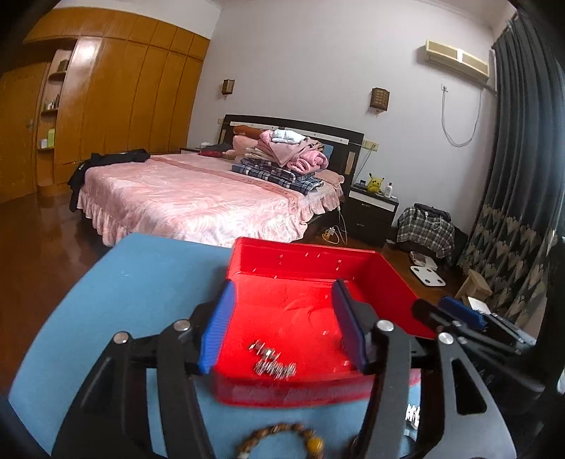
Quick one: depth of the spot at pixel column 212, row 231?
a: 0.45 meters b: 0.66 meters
b: 0.66 meters
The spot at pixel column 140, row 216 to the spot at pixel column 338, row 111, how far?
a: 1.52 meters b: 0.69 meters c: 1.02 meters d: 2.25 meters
d: 2.25 meters
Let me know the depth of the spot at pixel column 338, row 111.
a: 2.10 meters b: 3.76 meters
a: 2.10 meters
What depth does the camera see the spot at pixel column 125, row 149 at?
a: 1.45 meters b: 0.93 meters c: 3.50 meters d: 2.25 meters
d: 2.25 meters
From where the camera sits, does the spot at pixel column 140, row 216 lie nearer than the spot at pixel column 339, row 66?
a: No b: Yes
b: Yes
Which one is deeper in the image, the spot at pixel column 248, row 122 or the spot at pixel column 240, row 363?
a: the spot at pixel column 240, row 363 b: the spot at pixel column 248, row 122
b: the spot at pixel column 248, row 122
